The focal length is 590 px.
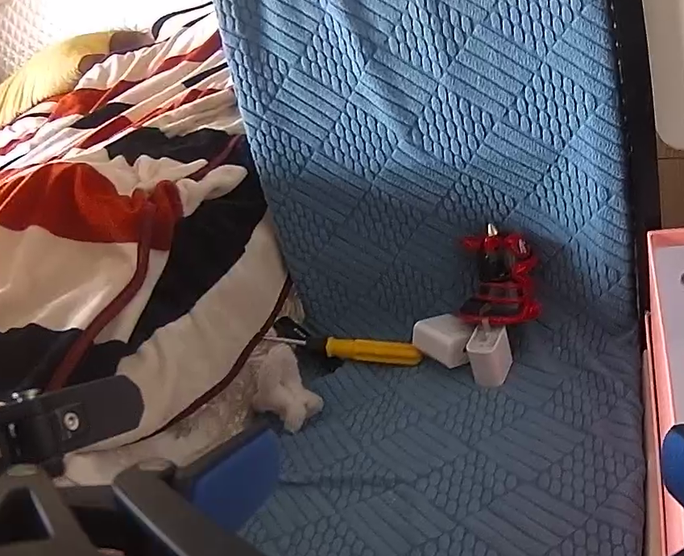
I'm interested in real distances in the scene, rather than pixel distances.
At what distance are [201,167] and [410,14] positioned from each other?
300 millimetres

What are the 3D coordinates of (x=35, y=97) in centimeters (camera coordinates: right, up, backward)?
(-95.6, 53.1, -158.7)

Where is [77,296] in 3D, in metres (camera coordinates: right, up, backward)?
(-0.238, -0.015, -0.497)

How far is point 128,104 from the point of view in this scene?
3.572ft

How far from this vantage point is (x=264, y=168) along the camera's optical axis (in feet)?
1.953

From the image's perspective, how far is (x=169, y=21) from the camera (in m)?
1.522

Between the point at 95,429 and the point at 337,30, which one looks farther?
the point at 337,30

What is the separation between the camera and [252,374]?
59.3cm

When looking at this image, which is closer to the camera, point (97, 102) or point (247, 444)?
point (247, 444)

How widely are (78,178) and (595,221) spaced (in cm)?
50.2

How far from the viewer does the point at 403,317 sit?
0.626m

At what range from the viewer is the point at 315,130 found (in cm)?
56.0

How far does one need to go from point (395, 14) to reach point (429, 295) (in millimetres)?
279

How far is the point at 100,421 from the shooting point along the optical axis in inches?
7.26

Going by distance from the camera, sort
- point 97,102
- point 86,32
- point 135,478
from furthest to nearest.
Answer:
1. point 86,32
2. point 97,102
3. point 135,478

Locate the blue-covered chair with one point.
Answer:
[412,29]

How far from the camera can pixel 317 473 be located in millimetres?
492

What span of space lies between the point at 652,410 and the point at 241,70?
481 millimetres
